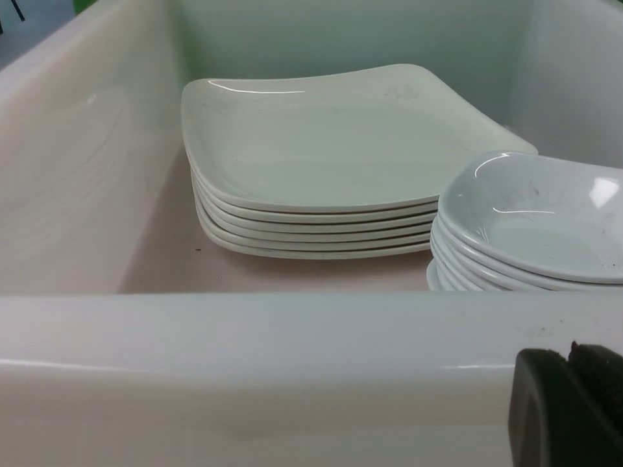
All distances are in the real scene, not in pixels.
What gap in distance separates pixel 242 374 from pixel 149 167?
35.2 cm

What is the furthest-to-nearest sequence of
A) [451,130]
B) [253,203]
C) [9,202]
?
[451,130] > [253,203] > [9,202]

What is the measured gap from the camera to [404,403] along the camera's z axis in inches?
5.17

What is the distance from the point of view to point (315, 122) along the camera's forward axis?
502mm

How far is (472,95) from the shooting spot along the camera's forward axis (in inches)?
23.32

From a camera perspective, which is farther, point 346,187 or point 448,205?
point 346,187

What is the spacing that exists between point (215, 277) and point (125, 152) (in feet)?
0.342

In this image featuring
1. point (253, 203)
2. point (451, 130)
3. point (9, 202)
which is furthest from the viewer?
point (451, 130)

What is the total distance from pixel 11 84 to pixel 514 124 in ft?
1.492

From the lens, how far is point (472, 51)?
22.34 inches

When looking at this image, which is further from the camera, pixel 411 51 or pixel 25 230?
pixel 411 51

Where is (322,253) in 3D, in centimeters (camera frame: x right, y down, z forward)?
(0.7, 1.3, 37.1)

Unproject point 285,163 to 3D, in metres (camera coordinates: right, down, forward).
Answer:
(-0.019, -0.053, 0.439)

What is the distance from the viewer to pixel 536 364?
0.346ft

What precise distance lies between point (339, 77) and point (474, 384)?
0.469 metres

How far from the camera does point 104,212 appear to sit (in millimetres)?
372

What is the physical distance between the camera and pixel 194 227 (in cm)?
45.7

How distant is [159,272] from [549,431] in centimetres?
35.0

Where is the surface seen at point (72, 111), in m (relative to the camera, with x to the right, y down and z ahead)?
(-0.130, -0.066, 0.329)

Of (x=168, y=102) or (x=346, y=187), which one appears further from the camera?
(x=168, y=102)

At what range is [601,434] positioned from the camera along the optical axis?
3.43 inches

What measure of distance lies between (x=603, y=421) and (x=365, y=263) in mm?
324

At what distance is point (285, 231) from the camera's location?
0.361m
